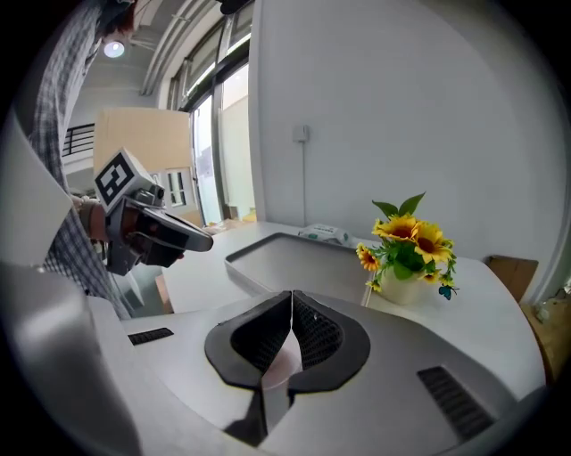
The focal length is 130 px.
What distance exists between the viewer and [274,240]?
0.515 meters

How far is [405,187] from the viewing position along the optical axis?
45.5 cm

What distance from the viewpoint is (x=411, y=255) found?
182 mm

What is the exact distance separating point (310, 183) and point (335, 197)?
0.152 metres

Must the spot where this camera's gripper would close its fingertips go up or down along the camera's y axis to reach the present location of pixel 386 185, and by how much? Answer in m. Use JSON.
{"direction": "up", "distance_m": 0.230}

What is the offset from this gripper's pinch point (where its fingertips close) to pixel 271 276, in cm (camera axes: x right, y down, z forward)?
(-3.7, 7.2, 21.6)

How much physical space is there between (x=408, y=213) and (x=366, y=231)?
0.378 meters

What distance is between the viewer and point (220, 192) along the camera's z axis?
5.156ft

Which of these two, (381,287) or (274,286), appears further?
(274,286)

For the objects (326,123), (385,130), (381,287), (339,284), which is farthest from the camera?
(326,123)

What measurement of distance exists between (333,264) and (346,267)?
3.6 centimetres

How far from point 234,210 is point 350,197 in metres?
1.494

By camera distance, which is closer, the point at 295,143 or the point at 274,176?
the point at 295,143

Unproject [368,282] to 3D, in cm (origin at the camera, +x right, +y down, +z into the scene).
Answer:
(14.7, 10.5, 21.8)

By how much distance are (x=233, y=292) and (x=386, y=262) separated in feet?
1.123

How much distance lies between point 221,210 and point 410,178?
1.808 meters

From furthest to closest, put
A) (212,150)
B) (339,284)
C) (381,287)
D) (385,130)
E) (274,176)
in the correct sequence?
(212,150), (274,176), (385,130), (339,284), (381,287)

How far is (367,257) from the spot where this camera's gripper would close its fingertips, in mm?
159

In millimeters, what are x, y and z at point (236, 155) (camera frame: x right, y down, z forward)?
(-575, -779, 1321)

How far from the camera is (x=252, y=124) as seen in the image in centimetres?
72.6

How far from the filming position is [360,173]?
1.780ft

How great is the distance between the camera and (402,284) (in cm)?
19.2

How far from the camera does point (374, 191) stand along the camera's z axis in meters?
0.535

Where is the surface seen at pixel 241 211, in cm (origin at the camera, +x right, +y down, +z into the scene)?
(-61.1, -19.0, 165.0)

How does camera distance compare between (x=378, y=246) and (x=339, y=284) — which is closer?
(x=339, y=284)

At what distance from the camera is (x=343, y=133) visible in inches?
20.64

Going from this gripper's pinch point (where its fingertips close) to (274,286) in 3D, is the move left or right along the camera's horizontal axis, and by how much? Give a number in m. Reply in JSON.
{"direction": "left", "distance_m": 0.027}
